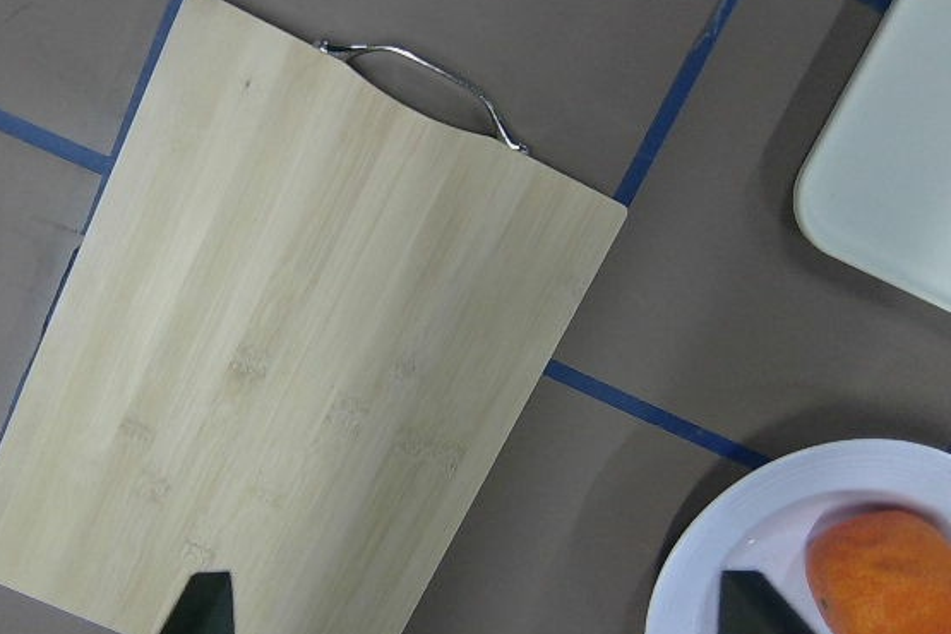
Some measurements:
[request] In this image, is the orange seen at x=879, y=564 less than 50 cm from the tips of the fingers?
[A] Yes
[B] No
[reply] [A]
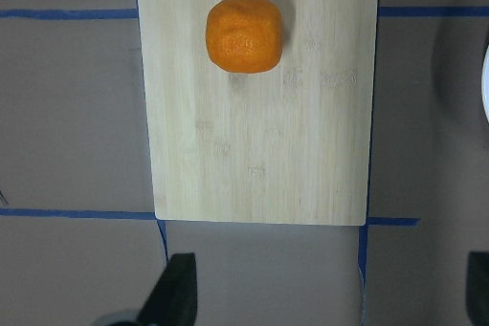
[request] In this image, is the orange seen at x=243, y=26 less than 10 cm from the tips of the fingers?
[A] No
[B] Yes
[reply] [A]
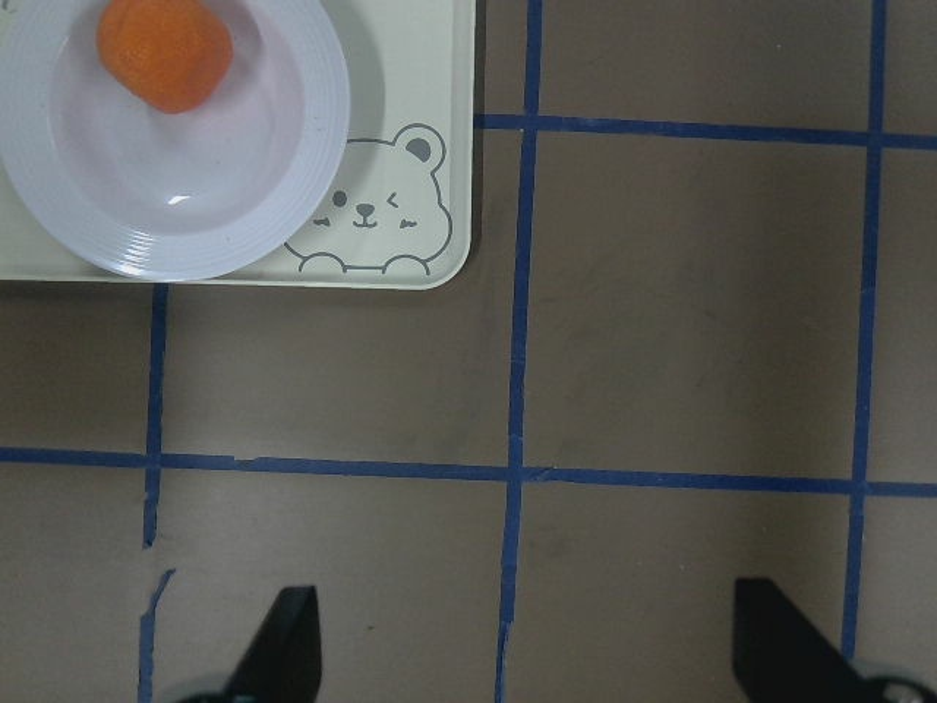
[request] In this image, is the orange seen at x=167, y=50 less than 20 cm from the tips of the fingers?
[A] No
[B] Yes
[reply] [A]
